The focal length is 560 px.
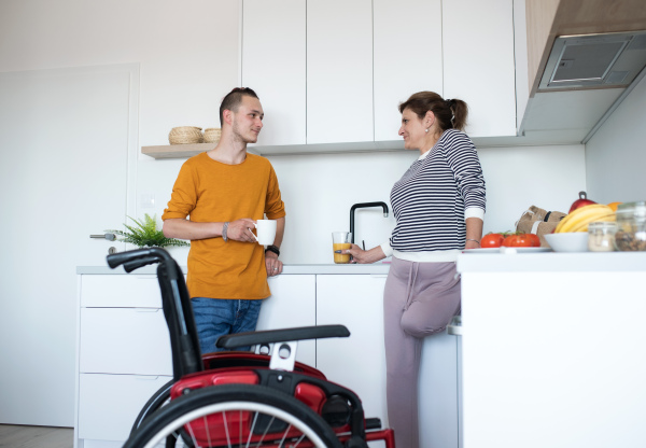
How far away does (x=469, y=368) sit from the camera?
1020 mm

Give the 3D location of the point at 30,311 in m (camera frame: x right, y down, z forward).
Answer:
(-1.71, 0.51, 3.30)

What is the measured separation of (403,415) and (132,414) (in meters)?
1.20

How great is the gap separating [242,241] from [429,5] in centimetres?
148

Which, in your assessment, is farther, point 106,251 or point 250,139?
point 106,251

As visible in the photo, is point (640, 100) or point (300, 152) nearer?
point (640, 100)

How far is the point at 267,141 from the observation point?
280 centimetres

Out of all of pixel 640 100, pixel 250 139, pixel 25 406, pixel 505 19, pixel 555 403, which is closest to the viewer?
pixel 555 403

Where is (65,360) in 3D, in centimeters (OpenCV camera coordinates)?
(-148, 78, 323)

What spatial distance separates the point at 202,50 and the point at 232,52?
0.18m

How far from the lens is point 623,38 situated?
5.00 feet

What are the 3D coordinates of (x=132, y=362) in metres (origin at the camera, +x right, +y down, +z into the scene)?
(-0.83, 0.61, 2.47)

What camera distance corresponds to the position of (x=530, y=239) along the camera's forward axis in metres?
1.18

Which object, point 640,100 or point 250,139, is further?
point 250,139

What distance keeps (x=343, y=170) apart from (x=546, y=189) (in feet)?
3.40

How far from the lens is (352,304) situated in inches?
92.7

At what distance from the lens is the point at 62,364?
10.6 ft

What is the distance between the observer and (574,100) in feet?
6.89

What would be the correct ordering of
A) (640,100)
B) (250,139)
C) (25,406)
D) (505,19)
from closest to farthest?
1. (640,100)
2. (250,139)
3. (505,19)
4. (25,406)

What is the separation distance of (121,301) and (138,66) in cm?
153

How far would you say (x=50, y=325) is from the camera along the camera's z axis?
3.27m

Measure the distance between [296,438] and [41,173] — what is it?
9.39ft

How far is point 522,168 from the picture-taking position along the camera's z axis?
2.86 meters
